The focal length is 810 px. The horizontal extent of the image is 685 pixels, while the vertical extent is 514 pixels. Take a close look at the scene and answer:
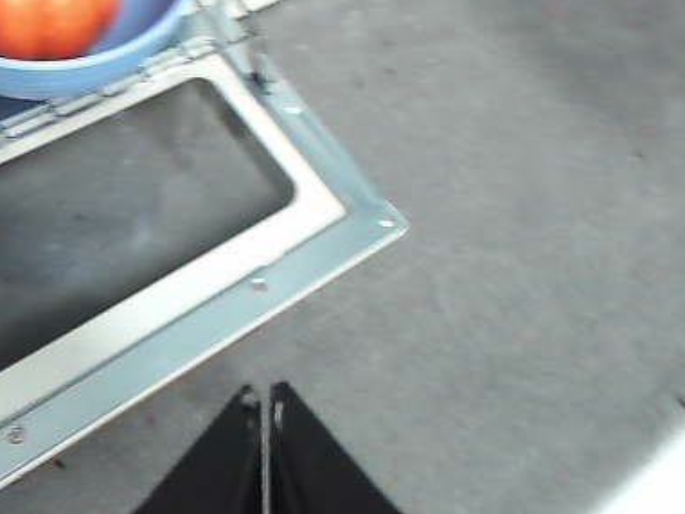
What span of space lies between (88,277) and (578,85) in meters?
0.343

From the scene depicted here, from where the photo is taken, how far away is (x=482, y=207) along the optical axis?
48.3 cm

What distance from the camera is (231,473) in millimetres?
94

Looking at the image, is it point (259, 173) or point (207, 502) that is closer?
point (207, 502)

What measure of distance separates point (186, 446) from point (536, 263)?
0.736ft

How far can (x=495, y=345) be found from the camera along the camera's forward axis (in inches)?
17.51

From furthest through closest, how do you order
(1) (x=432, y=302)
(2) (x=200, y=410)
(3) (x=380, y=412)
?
(1) (x=432, y=302) → (3) (x=380, y=412) → (2) (x=200, y=410)

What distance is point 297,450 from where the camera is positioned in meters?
0.099

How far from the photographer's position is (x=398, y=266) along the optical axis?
44.9 centimetres

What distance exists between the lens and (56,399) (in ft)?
1.063

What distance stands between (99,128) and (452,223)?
0.204 meters

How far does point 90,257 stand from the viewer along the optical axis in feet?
1.302

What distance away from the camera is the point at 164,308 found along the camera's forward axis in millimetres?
356

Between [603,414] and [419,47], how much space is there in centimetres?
24.5

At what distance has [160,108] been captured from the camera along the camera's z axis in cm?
44.8

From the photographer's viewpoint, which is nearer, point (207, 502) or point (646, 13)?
point (207, 502)

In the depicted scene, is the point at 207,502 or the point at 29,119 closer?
the point at 207,502

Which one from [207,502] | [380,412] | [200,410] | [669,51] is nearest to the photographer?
[207,502]

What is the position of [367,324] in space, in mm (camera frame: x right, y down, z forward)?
(13, 35, 428)

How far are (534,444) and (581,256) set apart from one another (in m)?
0.120

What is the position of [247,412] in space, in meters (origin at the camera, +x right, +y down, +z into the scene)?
(-0.013, 0.021, 0.109)

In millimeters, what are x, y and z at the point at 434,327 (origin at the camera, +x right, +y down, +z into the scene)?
(48, 37, 439)

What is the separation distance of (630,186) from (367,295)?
19.6 cm
